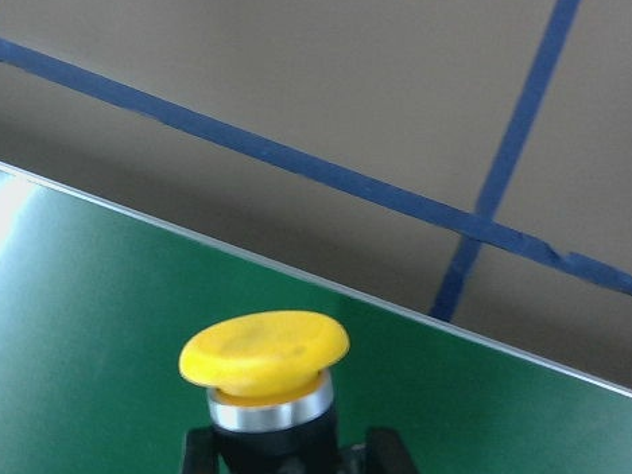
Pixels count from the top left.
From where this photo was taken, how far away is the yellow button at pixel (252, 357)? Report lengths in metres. 0.147 metres
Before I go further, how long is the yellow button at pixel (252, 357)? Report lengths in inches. 1.6 inches
